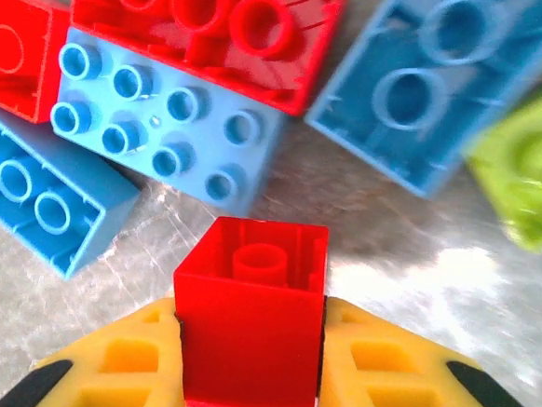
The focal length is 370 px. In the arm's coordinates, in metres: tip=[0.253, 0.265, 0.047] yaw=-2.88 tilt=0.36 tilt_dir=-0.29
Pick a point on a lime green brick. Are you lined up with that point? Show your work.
Lime green brick: at (514, 177)
Going straight down, the gripper lands at: (258, 320)
Offset right in the picture ≈ 0.059 m
Offset up in the picture ≈ 0.037 m
Picture right, in the arm's axes = (cos(yaw), sin(yaw)) = (cos(-2.88), sin(-2.88)) = (-0.966, -0.259)
Picture up, in the arm's axes = (-sin(yaw), cos(yaw)) = (0.259, -0.966)
Move = offset right × picture right + offset up × picture up = 0.059 × (-0.966, -0.259) + 0.037 × (0.259, -0.966) = (-0.047, -0.051) m
New position = tip + move = (0.253, 0.265) + (-0.047, -0.051) = (0.206, 0.214) m
Length of the move = √((-0.047)² + (-0.051)²) = 0.069 m
Lined up (within 0.02 m)? 0.069 ≥ 0.02, so no
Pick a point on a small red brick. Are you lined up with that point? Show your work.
Small red brick: at (251, 307)
Going straight down, the gripper lands at: (258, 320)
Offset right in the picture ≈ 0.006 m
Offset up in the picture ≈ 0.017 m
Picture right, in the arm's axes = (cos(yaw), sin(yaw)) = (cos(-2.88), sin(-2.88)) = (-0.966, -0.259)
Picture up, in the arm's axes = (-sin(yaw), cos(yaw)) = (0.259, -0.966)
Move = offset right × picture right + offset up × picture up = 0.006 × (-0.966, -0.259) + 0.017 × (0.259, -0.966) = (-0.001, -0.018) m
New position = tip + move = (0.253, 0.265) + (-0.001, -0.018) = (0.252, 0.247) m
Length of the move = √((-0.001)² + (-0.018)²) = 0.018 m
Lined up (within 0.02 m)? 0.018 < 0.02, so yes
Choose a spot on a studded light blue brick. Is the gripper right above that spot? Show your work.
Studded light blue brick: at (165, 116)
Going straight down, the gripper lands at: (258, 320)
Offset right in the picture ≈ -0.028 m
Offset up in the picture ≈ 0.050 m
Picture right, in the arm's axes = (cos(yaw), sin(yaw)) = (cos(-2.88), sin(-2.88)) = (-0.966, -0.259)
Picture up, in the arm's axes = (-sin(yaw), cos(yaw)) = (0.259, -0.966)
Move = offset right × picture right + offset up × picture up = -0.028 × (-0.966, -0.259) + 0.050 × (0.259, -0.966) = (0.040, -0.041) m
New position = tip + move = (0.253, 0.265) + (0.040, -0.041) = (0.293, 0.224) m
Length of the move = √(0.040² + (-0.041)²) = 0.057 m
Lined up (within 0.02 m)? 0.057 ≥ 0.02, so no
